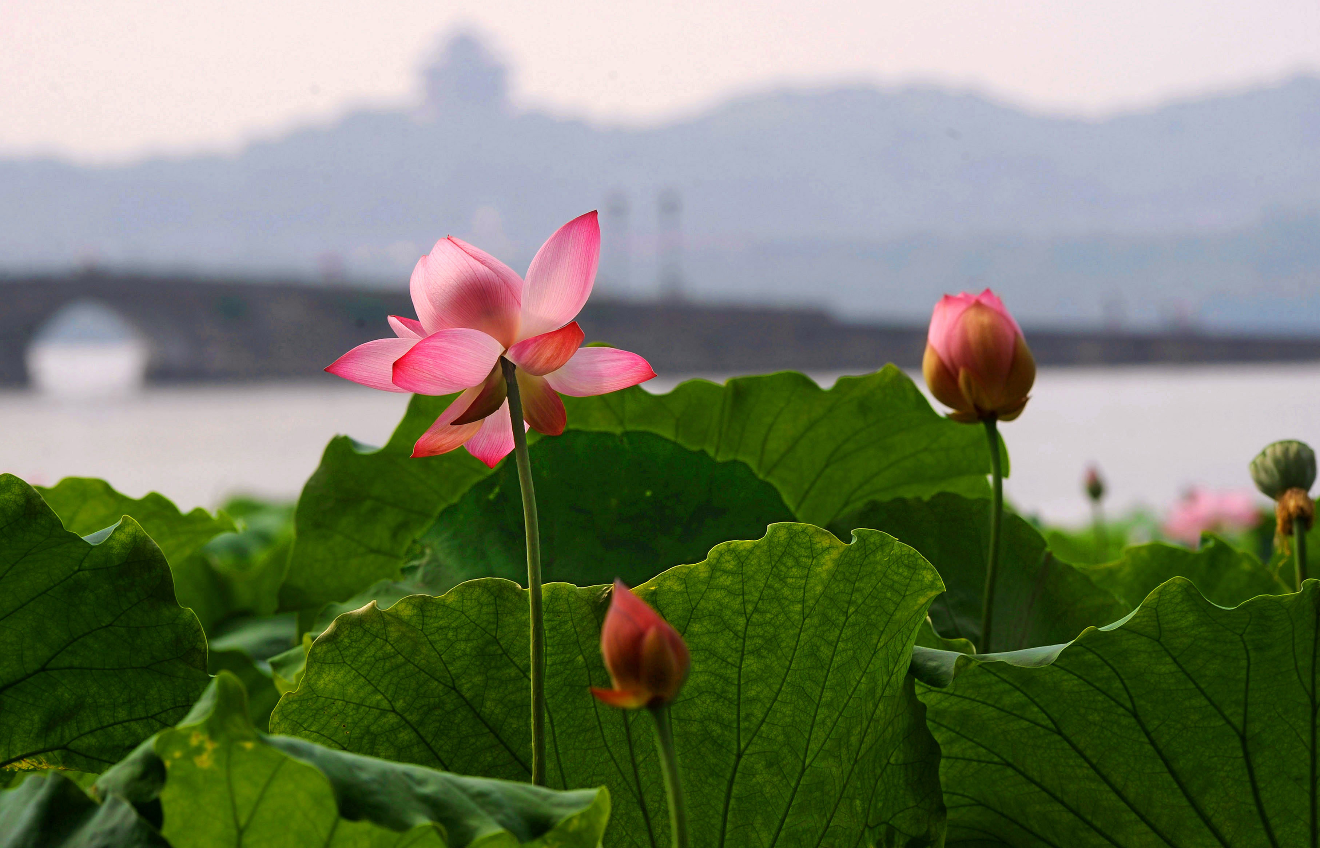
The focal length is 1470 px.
(1) I'm wondering whether the open lotus blossom at column 495, row 331 is less wide than 3 inches.
a: Yes
b: No
Solution: b
(2) how long is the closed lotus bud at column 640, row 654 actually, not in the image
a: 1.1 inches
b: 2.9 inches
c: 1.8 inches
Solution: b
(3) Does the closed lotus bud at column 640, row 654 measure less than 1 inch from side to side?
a: Yes
b: No
Solution: b
(4) How far from the camera would you say the open lotus blossom at column 495, row 331 is?
a: 41.2 inches
b: 21.2 inches
c: 80.0 inches
d: 10.9 inches
Solution: a
(5) As seen in the photo, which lies farther from the camera: the closed lotus bud at column 640, row 654 or the tall green stem at column 532, row 580?
a: the closed lotus bud
b: the tall green stem
Solution: b
